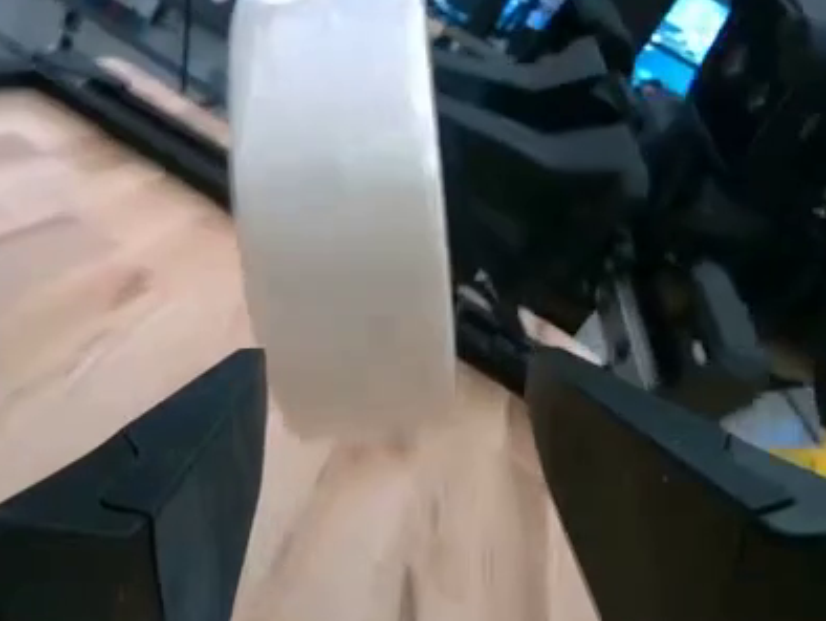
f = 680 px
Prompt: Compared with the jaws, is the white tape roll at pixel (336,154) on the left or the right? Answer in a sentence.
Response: To grasp the white tape roll at pixel (336,154), the jaws have to slide left.

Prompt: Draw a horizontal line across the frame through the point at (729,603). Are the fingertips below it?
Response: No.

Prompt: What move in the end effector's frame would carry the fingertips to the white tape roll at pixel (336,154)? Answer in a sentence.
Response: In the gripper's frame, the offset from the fingertips to the white tape roll at pixel (336,154) is 0.4 inches to the left, 1.3 inches up and 0.8 inches forward.

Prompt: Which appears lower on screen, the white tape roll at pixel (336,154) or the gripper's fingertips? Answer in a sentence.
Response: The gripper's fingertips are lower in the photo.

